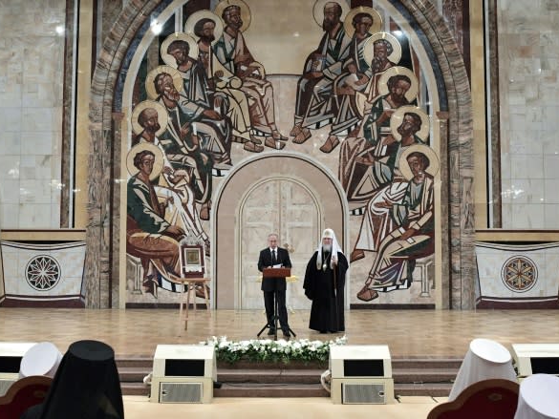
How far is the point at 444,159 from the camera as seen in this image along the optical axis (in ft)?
48.5

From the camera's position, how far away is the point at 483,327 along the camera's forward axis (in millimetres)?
10943

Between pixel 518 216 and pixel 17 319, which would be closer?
pixel 17 319

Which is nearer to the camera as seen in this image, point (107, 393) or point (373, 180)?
point (107, 393)

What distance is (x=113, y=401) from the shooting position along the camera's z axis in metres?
2.53

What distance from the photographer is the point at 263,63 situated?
14977mm

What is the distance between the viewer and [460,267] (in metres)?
14.5

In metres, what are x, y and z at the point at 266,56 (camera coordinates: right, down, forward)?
(-0.27, -3.13, 15.02)

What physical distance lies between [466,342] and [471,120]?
664 centimetres

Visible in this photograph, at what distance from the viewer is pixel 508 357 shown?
3960 millimetres

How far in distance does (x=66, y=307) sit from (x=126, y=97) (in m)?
4.38

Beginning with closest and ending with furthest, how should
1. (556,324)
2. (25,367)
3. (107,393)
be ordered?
(107,393) → (25,367) → (556,324)

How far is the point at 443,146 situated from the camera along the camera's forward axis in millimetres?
14803

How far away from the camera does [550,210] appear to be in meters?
14.6

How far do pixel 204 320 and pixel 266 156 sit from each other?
13.4 ft

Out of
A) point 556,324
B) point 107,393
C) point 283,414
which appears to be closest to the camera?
point 107,393

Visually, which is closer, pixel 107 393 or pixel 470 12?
pixel 107 393

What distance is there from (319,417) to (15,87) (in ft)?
37.7

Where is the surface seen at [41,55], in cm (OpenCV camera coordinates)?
(-483, -312, 1489)

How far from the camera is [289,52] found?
15031 millimetres

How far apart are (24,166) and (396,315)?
7.90 m

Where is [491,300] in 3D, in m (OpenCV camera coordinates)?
(4.20, 1.80, 14.51)

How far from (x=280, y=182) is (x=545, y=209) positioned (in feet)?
17.4
